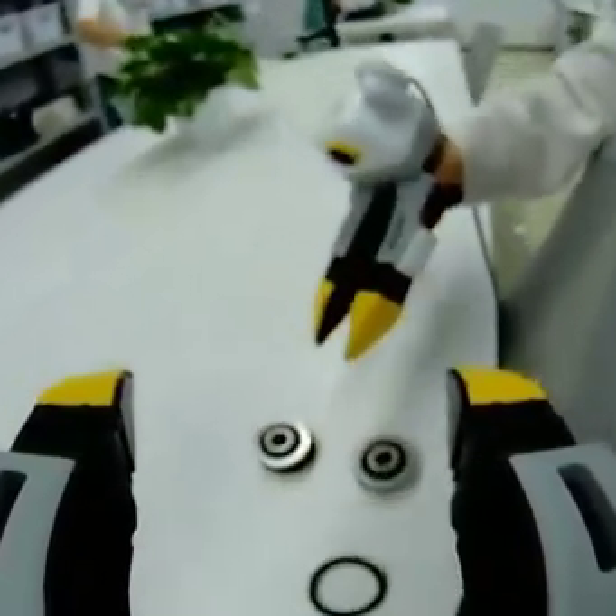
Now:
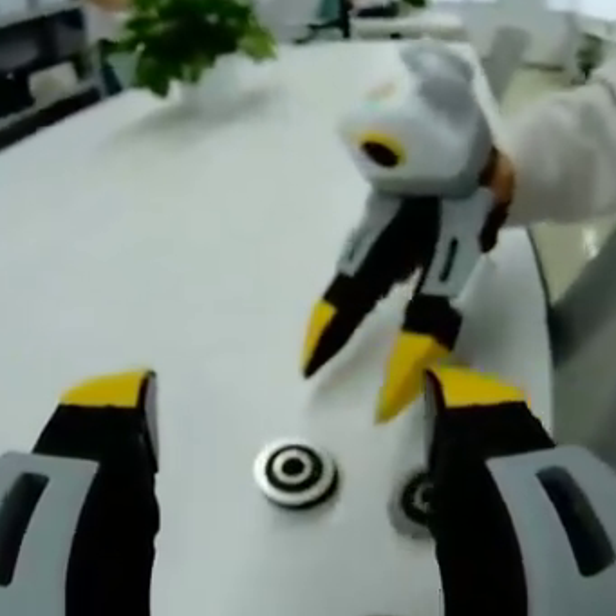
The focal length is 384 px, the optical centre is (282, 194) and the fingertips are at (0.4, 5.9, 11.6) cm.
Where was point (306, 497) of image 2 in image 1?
[291, 461]
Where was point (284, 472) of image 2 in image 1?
[274, 443]
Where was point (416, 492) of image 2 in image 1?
[370, 453]
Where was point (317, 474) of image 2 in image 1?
[297, 444]
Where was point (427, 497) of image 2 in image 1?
[381, 455]
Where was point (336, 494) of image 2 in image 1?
[316, 457]
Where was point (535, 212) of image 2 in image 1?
[486, 191]
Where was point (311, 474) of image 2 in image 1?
[293, 444]
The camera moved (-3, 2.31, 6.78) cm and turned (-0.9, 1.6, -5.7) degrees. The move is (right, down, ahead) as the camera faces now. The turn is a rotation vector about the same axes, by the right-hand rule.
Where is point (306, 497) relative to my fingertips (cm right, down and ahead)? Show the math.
Same point in image 1: (291, 461)
Lens distortion: too large to triangulate
Depth ≈ 14.7 cm
Right of the camera ≈ 1.2 cm
Down from the camera ≈ 15.1 cm
Offset = (right, down, depth) − fingertips = (1.2, 15.1, 14.7) − (0.4, 5.9, 11.6) = (0.8, 9.2, 3.1) cm
Between the fingers? no
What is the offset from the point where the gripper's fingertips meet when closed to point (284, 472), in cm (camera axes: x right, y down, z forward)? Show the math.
Same point in image 1: (274, 443)
Lens distortion: too large to triangulate
Depth ≈ 15.9 cm
Right of the camera ≈ 0.1 cm
Down from the camera ≈ 14.2 cm
Offset = (right, down, depth) − fingertips = (0.1, 14.2, 15.9) − (0.4, 5.9, 11.6) = (-0.3, 8.3, 4.3) cm
Between the fingers? no
